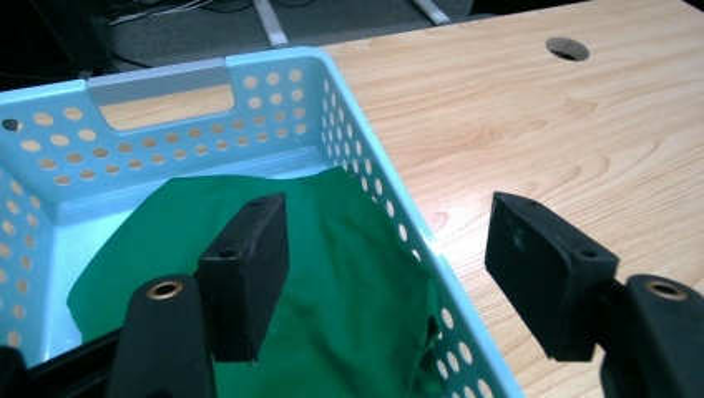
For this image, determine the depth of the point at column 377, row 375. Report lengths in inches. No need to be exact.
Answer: 6
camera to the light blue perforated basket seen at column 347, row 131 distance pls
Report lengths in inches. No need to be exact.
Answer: 9
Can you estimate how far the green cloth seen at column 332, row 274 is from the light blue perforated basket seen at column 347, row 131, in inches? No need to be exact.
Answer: 3
